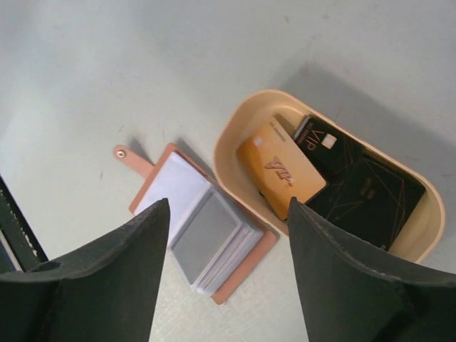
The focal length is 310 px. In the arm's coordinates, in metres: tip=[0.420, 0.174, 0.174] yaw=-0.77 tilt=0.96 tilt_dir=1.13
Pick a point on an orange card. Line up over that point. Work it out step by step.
Orange card: at (281, 176)
Where the gripper would land: (293, 189)
Gap right in the picture ≈ -0.013 m
Gap up in the picture ≈ 0.012 m
Picture right, in the arm's axes = (cos(yaw), sin(yaw)) = (cos(-0.77), sin(-0.77)) = (0.718, -0.696)
Picture up, in the arm's axes = (-sin(yaw), cos(yaw)) = (0.696, 0.718)
Move = gap right × picture right + gap up × picture up = -0.013 × (0.718, -0.696) + 0.012 × (0.696, 0.718) = (-0.001, 0.018) m
New position = tip + move = (0.420, 0.174) + (-0.001, 0.018) = (0.419, 0.192) m
Distance to move = √((-0.001)² + 0.018²) = 0.018 m
Already lined up (within 0.02 m)? 0.018 < 0.02, so yes
